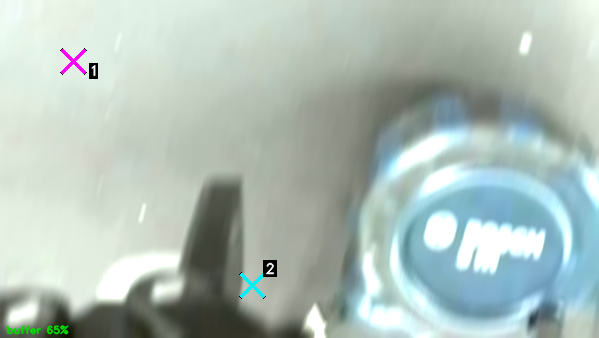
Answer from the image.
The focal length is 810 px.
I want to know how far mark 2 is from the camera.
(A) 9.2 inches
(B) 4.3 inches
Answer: (A)
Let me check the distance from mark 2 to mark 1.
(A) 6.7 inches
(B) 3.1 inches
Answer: (B)
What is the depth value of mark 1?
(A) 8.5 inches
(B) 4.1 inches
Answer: (A)
